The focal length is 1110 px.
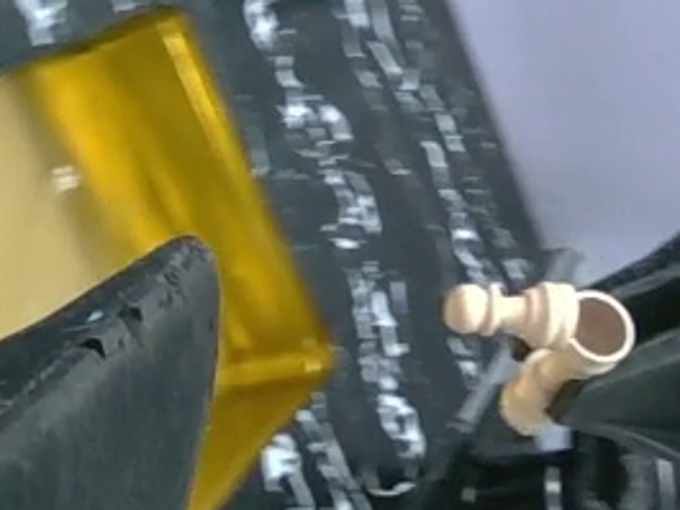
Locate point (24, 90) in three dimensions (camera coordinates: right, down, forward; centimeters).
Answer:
(-11.9, -6.4, 43.6)

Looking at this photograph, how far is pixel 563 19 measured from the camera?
79.2 cm

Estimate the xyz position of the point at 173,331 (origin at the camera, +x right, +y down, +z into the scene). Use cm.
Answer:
(-1.8, 0.8, 13.0)

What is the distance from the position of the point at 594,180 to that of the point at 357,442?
0.347m

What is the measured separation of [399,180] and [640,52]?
0.758 ft

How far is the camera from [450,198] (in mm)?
733

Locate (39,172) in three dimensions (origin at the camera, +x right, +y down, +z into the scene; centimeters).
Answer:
(-11.1, -3.2, 43.5)

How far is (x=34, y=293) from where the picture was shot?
0.423m

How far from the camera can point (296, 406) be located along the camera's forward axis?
46.7 cm

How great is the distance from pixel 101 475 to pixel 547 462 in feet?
1.785

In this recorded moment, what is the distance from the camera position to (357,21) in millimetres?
676

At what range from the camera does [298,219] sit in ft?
1.903

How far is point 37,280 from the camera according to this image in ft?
1.390

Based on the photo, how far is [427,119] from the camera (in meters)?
0.727

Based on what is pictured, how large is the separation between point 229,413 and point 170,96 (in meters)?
0.135

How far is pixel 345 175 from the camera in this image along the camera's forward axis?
2.049 feet

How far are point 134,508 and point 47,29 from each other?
370mm
